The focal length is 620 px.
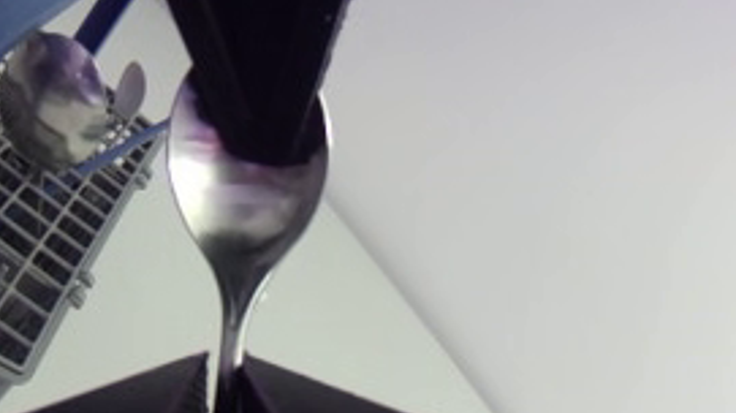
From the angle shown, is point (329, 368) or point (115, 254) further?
point (329, 368)

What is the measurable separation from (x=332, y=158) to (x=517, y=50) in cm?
27.9

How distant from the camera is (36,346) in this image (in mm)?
192

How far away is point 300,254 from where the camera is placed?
0.659 meters

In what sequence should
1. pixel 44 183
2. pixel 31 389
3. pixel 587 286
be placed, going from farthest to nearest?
1. pixel 587 286
2. pixel 31 389
3. pixel 44 183

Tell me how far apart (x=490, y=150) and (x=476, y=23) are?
0.156 meters

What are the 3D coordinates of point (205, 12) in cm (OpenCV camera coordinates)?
(-2.1, -2.7, 7.9)

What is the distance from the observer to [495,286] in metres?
0.764

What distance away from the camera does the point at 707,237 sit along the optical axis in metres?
0.671

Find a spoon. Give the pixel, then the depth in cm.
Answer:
(248,202), 10.4 cm

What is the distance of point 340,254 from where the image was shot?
28.92 inches

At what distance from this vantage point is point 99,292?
39.8cm

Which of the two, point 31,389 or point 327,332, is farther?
point 327,332

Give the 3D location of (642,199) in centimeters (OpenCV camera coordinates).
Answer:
(33.4, -0.8, 69.4)

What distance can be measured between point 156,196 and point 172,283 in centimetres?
10.1

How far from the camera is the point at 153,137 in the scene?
1.133ft

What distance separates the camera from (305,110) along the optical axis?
94 millimetres

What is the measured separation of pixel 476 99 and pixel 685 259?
0.326 metres
